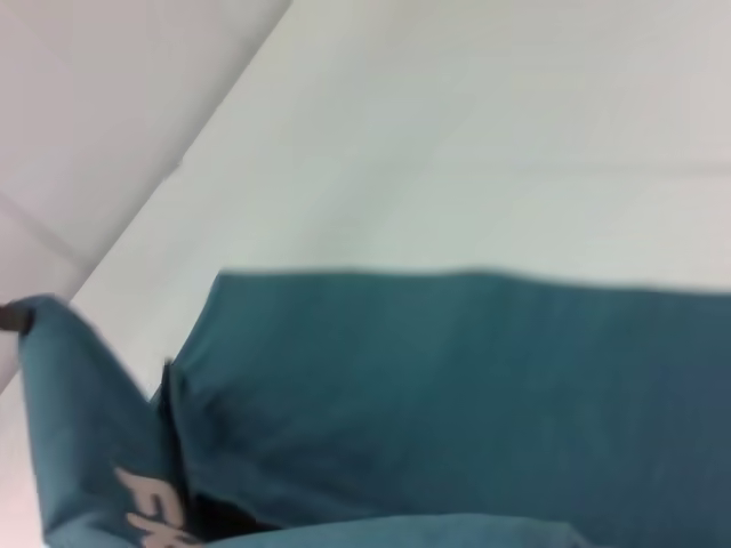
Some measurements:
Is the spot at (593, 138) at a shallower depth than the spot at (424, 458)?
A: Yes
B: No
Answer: B: No
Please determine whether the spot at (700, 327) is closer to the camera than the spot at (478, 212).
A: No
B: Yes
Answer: B: Yes
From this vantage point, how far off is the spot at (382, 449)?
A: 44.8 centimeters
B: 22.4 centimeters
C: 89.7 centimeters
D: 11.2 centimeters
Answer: A: 44.8 centimeters
